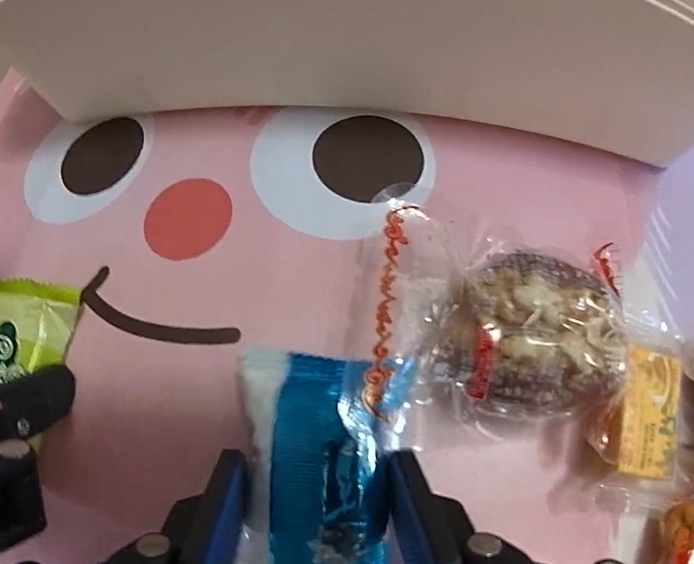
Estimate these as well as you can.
What's the depth to the white bin @ [357, 30]?

121 millimetres

What's the depth to the blue-and-white snack packet @ [321, 500]?

95 millimetres

What's the depth to the yellow packet @ [646, 420]?

107 millimetres

What's the depth to point [317, 225]?

146 millimetres

What's the depth to point [298, 68]?

140 millimetres

What's the depth to point [80, 17]?

104 millimetres

